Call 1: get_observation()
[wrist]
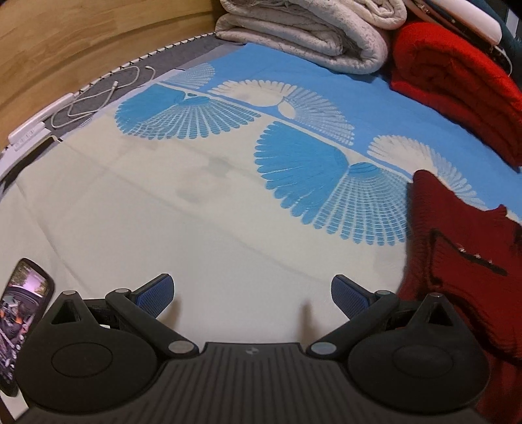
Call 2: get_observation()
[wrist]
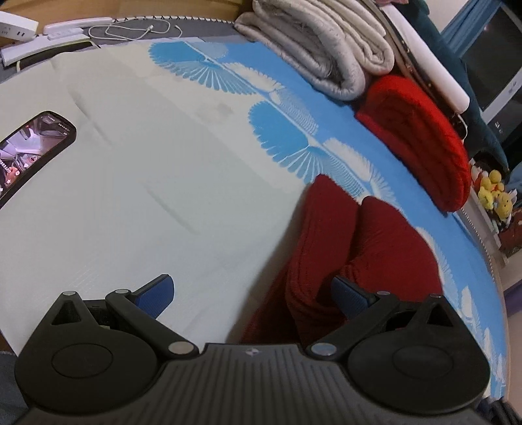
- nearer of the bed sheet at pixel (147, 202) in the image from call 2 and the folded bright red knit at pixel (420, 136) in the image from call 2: the bed sheet
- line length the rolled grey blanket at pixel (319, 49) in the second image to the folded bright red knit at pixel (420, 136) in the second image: 17.7 inches
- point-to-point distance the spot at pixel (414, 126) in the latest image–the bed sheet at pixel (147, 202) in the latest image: 32.0 inches
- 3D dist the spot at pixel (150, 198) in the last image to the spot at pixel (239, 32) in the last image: 33.0 inches
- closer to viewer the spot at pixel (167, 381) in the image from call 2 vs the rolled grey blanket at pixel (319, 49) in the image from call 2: the spot at pixel (167, 381) in the image from call 2
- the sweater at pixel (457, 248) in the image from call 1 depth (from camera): 7.6 inches
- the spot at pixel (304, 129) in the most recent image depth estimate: 18.8 inches
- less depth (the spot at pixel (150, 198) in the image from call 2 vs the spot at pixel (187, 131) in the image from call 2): the spot at pixel (150, 198) in the image from call 2
